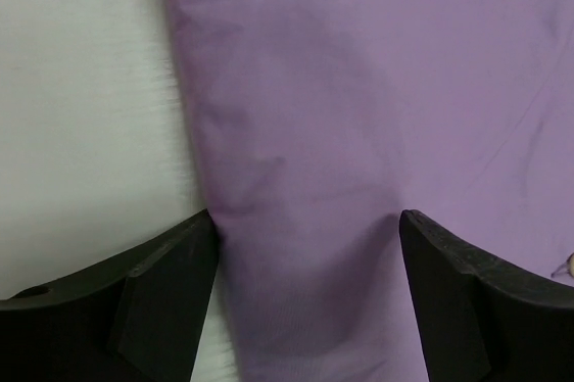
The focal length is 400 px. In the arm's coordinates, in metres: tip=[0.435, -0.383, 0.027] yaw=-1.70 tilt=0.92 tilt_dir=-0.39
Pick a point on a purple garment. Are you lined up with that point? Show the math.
Purple garment: pixel (375, 69)
Going straight down, the gripper lands at: (308, 216)
Offset right in the picture: about 0.020 m
Offset up in the picture: about 0.052 m
Picture right, in the arm's axes = (cos(yaw), sin(yaw)) = (cos(-1.70), sin(-1.70)) = (-0.129, -0.992)
Picture up, in the arm's axes = (-sin(yaw), cos(yaw)) = (0.992, -0.129)
Move = offset right * picture right + offset up * picture up = 0.020 * (-0.129, -0.992) + 0.052 * (0.992, -0.129) = (0.049, -0.027) m
Goal = tip + move = (0.435, -0.383) + (0.049, -0.027) = (0.484, -0.410) m
Distance to move = sqrt(0.049^2 + (-0.027)^2) = 0.056 m
Lined up (within 0.02 m)? 0.056 >= 0.02, so no
